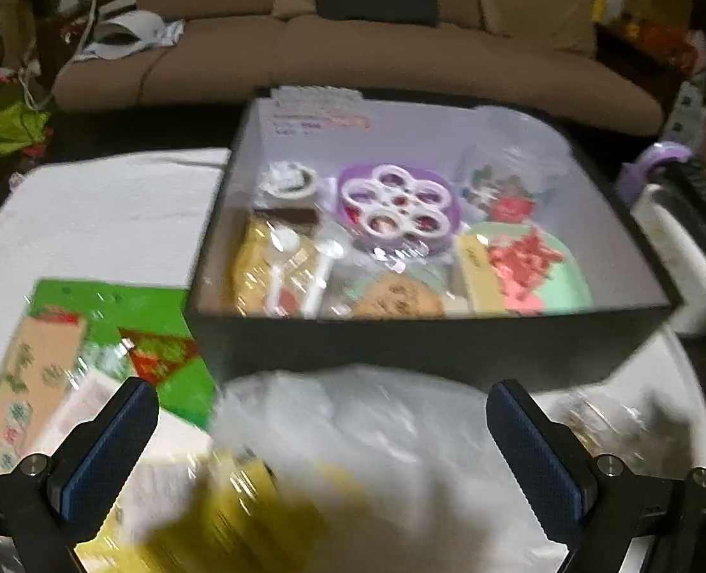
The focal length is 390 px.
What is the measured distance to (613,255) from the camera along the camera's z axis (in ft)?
0.98

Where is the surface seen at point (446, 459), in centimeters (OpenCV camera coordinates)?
(5.3, 9.5, 19.8)

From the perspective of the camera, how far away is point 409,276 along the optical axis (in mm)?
310

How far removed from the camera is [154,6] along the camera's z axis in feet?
3.37

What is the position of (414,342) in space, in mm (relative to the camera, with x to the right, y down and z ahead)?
(32, 29, 203)

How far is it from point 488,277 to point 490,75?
0.79m

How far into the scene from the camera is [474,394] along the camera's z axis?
0.761 ft

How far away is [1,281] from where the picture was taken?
30.2cm

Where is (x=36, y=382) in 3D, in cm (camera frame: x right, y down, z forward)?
(-25.6, 8.4, 23.9)

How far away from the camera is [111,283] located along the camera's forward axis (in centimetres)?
31.0

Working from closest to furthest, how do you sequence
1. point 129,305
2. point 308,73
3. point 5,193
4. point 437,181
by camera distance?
point 129,305 < point 437,181 < point 308,73 < point 5,193

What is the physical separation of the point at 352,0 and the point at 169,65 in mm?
600

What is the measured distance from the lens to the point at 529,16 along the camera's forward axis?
1081 mm

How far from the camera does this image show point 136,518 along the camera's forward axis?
0.18 meters

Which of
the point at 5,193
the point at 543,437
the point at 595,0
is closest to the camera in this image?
the point at 543,437

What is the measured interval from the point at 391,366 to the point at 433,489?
0.244 feet

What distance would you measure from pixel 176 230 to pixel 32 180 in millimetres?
282

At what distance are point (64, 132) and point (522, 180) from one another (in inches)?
45.94

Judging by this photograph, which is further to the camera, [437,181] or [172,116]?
[172,116]

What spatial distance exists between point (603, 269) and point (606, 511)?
32.3 centimetres

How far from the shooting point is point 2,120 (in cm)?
77.9

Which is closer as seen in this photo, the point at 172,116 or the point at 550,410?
the point at 550,410

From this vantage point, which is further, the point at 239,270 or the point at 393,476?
the point at 239,270
